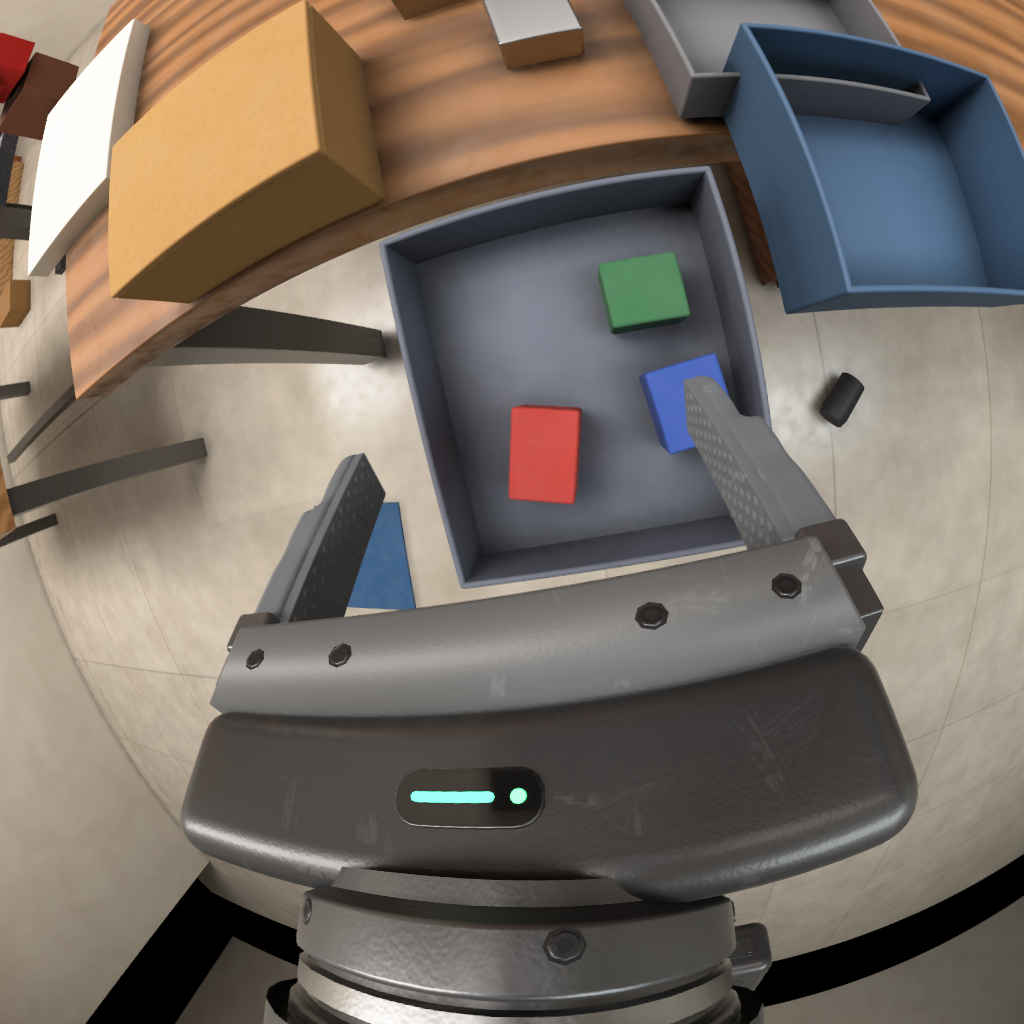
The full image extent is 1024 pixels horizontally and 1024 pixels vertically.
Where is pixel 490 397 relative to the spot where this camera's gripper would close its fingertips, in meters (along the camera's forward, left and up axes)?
(0.117, 0.017, 0.044)

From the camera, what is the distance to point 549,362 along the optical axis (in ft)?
0.85

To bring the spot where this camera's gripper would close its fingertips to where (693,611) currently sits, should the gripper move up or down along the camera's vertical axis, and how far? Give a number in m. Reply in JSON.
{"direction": "down", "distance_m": 0.039}

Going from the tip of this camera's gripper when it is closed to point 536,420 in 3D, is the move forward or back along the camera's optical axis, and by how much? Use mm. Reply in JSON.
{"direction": "forward", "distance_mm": 80}

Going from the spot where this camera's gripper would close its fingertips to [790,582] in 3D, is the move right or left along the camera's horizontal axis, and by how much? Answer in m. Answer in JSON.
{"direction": "right", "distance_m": 0.037}

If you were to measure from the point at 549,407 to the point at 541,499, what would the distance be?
0.05 metres

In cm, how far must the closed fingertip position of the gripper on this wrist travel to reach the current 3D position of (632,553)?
11.7

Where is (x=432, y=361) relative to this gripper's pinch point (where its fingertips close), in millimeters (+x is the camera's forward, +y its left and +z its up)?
(107, 51, 64)

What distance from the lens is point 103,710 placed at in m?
1.95

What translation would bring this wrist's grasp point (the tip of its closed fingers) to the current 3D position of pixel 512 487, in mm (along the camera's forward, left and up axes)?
(92, 3, -12)

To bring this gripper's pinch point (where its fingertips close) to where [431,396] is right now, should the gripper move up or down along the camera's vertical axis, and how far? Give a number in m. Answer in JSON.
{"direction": "up", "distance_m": 0.040}

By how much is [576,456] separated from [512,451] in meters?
0.03

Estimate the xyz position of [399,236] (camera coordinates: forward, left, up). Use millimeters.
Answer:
(208, 60, 146)

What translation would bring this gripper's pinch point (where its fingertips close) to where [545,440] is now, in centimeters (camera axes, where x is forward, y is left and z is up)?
(8.2, -1.4, 1.2)

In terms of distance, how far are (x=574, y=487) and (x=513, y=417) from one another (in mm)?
49

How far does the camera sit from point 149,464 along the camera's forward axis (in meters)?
0.98

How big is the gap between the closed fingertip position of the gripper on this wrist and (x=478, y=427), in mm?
128

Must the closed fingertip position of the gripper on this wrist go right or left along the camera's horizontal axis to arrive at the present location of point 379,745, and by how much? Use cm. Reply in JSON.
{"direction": "left", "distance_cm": 2.2}

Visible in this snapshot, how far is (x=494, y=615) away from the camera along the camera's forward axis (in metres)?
0.07

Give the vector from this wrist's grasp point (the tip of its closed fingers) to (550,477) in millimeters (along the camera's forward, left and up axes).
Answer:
(87, -17, -7)
